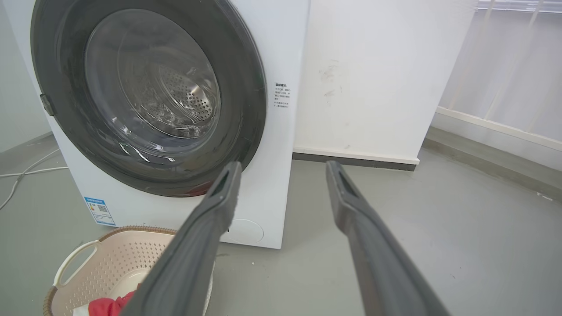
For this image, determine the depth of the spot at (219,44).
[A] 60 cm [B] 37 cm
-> [B] 37 cm
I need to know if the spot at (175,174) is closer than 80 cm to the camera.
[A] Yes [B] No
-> [A] Yes
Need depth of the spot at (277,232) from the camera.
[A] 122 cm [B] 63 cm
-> [B] 63 cm
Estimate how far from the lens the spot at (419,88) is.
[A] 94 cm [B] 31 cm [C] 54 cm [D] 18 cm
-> [A] 94 cm
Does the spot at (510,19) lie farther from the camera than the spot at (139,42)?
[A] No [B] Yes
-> [B] Yes
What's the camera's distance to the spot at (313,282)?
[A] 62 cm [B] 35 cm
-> [A] 62 cm
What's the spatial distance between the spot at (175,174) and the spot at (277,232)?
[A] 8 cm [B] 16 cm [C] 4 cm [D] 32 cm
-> [D] 32 cm
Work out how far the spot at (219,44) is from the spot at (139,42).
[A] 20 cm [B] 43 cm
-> [A] 20 cm
